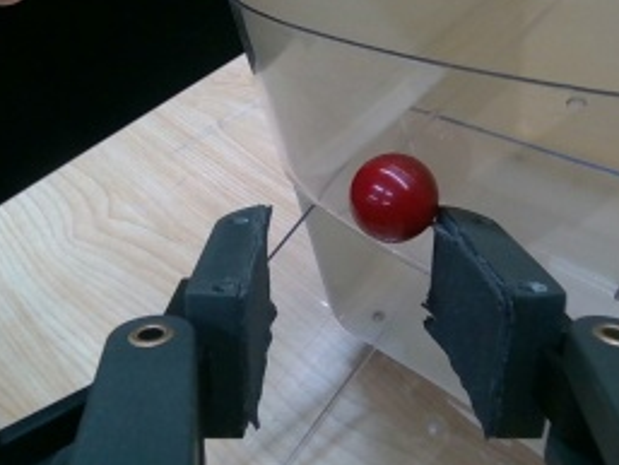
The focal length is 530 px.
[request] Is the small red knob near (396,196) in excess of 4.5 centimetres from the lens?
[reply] yep
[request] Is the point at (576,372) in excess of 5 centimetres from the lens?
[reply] yep
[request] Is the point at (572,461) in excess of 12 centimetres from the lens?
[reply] nope
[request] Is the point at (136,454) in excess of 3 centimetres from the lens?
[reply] yep
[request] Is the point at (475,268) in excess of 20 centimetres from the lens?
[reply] nope
